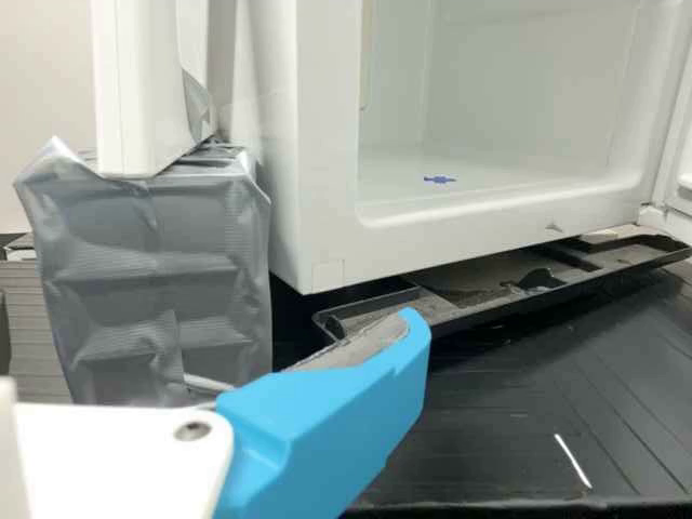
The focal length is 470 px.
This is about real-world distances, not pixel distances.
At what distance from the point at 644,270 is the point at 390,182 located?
0.638 ft

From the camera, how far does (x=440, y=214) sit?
0.279m

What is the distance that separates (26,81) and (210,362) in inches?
28.63

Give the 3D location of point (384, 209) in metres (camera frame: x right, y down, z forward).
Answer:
(0.020, -0.029, 0.274)

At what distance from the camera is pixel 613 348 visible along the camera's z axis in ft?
0.925

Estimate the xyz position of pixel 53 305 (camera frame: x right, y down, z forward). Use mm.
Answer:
(-120, 19, 193)

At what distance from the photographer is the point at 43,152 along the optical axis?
0.175 meters

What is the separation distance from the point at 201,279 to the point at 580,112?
13.88 inches

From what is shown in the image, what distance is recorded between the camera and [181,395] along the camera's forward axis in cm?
21.8

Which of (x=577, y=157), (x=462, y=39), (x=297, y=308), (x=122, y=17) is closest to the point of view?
(x=122, y=17)

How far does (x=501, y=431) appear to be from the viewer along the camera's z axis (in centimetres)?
21.4

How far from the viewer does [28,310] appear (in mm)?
313

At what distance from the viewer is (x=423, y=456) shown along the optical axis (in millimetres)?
200

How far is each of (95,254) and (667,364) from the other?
11.68 inches

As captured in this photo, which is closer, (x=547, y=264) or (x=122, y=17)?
(x=122, y=17)

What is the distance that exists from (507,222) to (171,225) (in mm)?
212

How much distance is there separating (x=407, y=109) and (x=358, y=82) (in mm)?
354

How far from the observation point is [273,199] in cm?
24.3

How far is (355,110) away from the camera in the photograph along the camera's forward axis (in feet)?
0.736

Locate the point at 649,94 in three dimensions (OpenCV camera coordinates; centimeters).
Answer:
(22.3, -12.3, 35.6)

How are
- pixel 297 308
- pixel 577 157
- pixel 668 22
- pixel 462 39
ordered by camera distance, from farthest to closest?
pixel 462 39, pixel 577 157, pixel 668 22, pixel 297 308

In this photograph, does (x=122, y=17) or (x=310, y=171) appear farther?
(x=310, y=171)

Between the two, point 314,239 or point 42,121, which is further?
point 42,121
